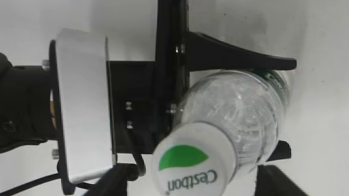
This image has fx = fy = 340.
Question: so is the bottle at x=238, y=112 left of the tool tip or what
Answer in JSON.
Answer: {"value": false}

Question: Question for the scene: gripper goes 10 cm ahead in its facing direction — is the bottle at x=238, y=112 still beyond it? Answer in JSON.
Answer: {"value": false}

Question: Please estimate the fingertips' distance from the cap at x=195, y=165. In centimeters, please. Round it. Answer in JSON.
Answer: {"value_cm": 1}

